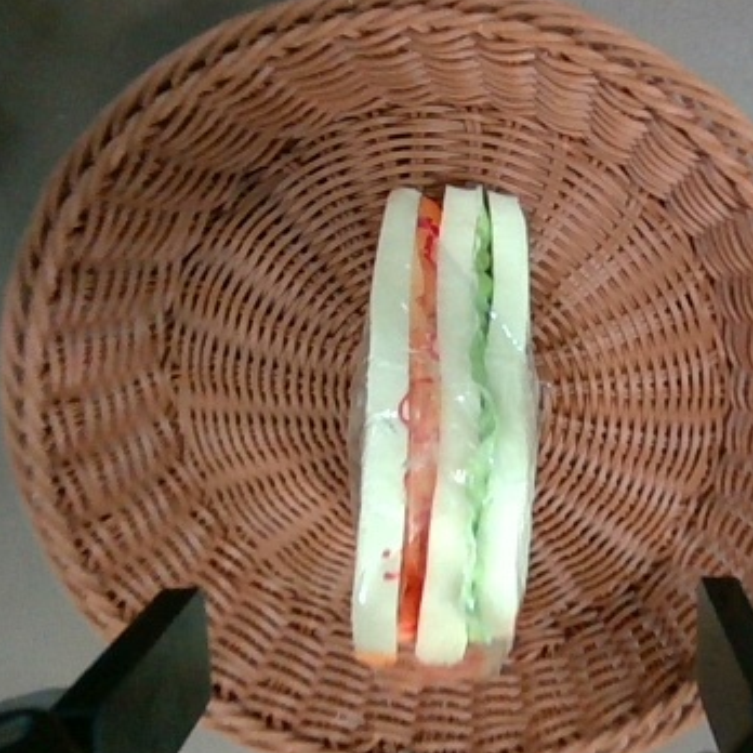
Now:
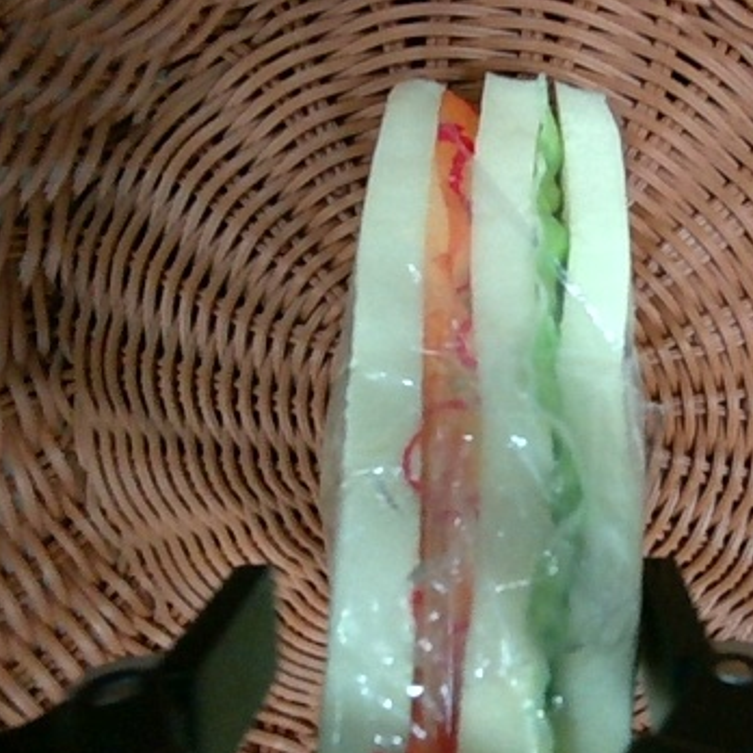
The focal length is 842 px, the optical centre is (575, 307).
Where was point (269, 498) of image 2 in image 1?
[308, 452]
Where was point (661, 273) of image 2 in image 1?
[558, 304]
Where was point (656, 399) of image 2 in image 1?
[557, 383]
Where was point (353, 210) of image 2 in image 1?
[365, 266]
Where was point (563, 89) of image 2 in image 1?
[492, 195]
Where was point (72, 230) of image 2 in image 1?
[182, 278]
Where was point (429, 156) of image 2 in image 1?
[412, 238]
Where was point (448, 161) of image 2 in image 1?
[423, 240]
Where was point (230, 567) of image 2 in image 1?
[281, 500]
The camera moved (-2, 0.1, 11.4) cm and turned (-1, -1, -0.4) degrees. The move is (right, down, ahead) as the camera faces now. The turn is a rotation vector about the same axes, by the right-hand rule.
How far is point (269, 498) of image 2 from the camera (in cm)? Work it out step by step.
In image 1: (308, 452)
Lens distortion: small
Corrected for the turn = (308, 452) rotated by (1, 1, 0.4) degrees = (324, 434)
Disparity in y = 434 - 498 = -64 px
Pixels from centre = 434 - 307 = 127 px
Depth = (focal length * move down - pixels from centre * move ahead) / disparity = (842 * 0.1 - 127 * 11.4) / (-64) = (84.2 - 1447.8) / (-64) = -1363.6 / (-64) = 21.3 cm
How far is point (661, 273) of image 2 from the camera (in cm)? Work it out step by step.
In image 1: (558, 304)
Lens distortion: small
Corrected for the turn = (558, 304) rotated by (1, 1, 0.4) degrees = (573, 289)
Disparity in x = 573 - 661 = -88 px
Pixels from centre = 573 - 575 = -2 px
Depth = (focal length * move right - pixels from centre * move ahead) / disparity = (842 * (-2) - (-2) * 11.4) / (-88) = (-1684 - (-22.8)) / (-88) = -1661.2 / (-88) = 18.9 cm
